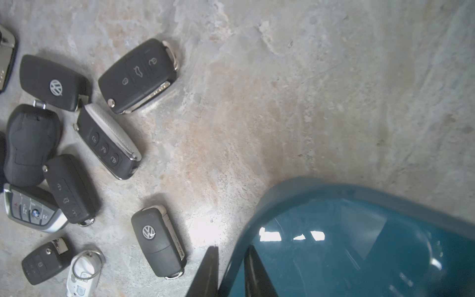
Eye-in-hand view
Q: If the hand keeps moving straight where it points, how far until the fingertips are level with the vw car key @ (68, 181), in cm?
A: 7.0 centimeters
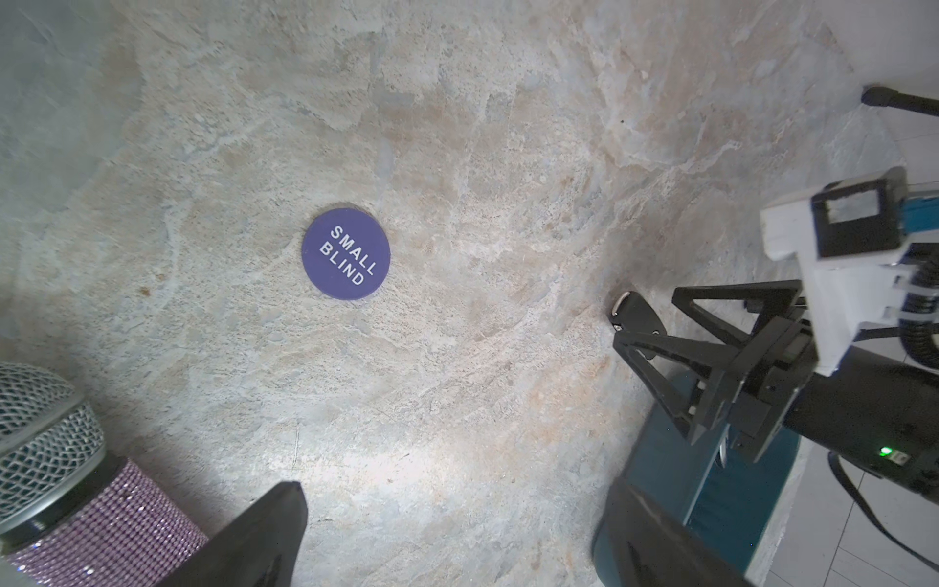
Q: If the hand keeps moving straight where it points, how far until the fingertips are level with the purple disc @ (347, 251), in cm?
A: 11.1 centimeters
